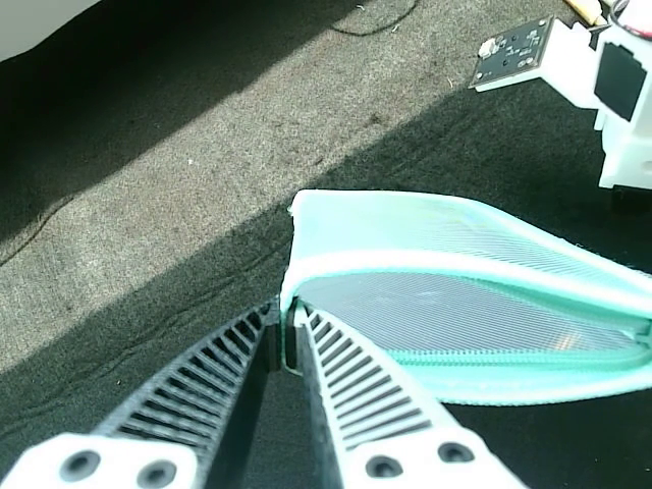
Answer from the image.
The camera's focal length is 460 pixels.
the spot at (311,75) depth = 38.4 cm
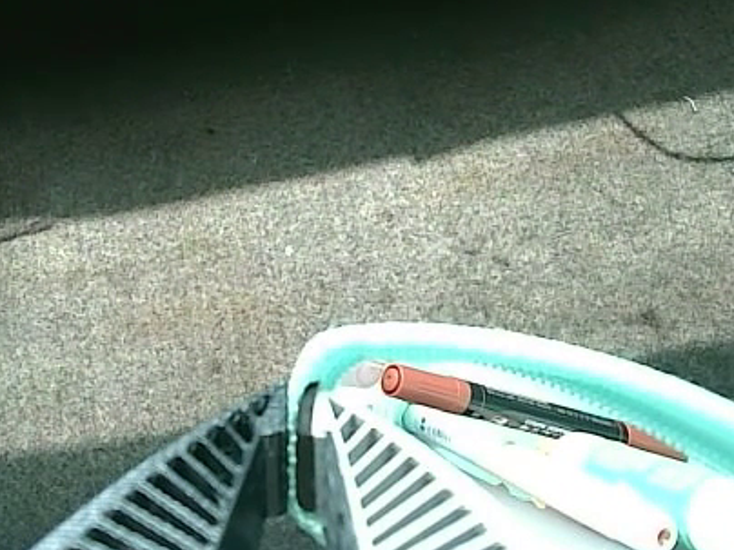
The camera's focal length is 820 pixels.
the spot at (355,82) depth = 24.4 cm
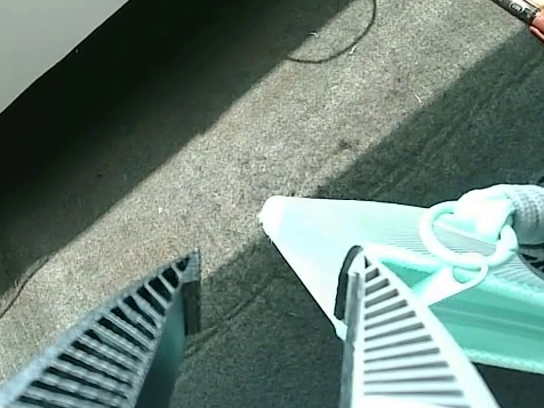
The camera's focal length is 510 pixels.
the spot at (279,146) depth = 39.1 cm
